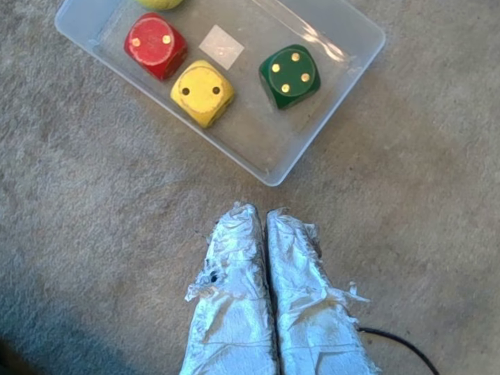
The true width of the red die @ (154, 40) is 6 cm.
